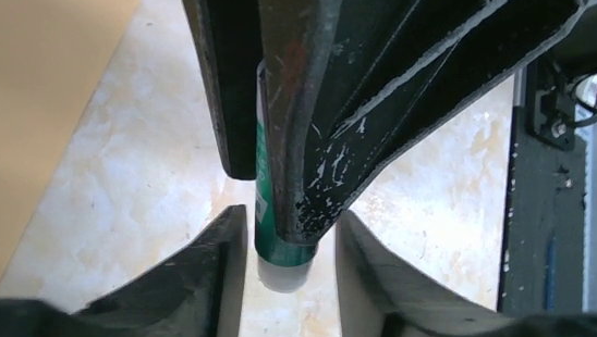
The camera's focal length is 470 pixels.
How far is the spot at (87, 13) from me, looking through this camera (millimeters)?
234
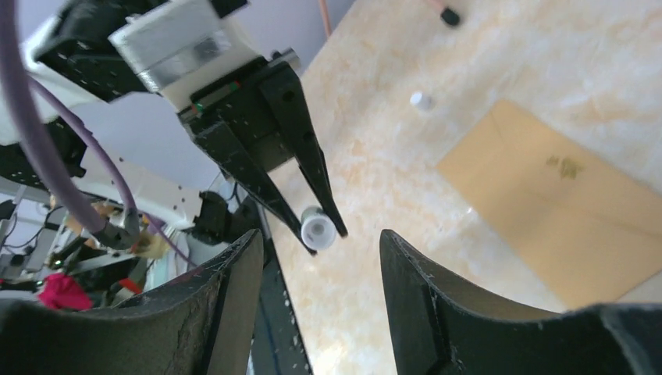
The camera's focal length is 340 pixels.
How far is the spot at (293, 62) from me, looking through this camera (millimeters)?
202
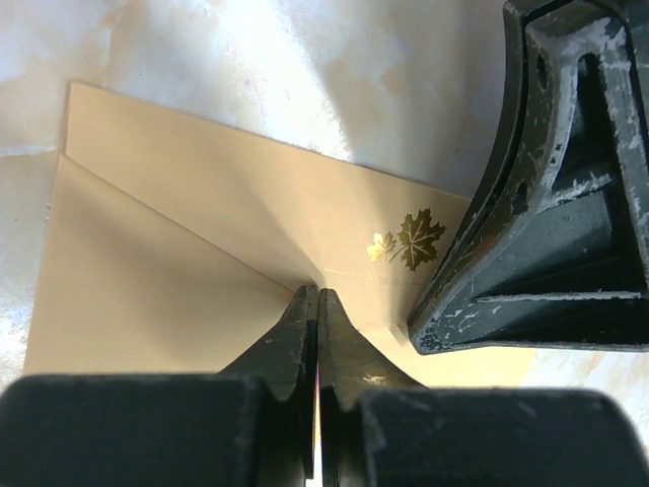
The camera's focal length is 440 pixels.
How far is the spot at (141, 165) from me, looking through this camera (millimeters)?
116
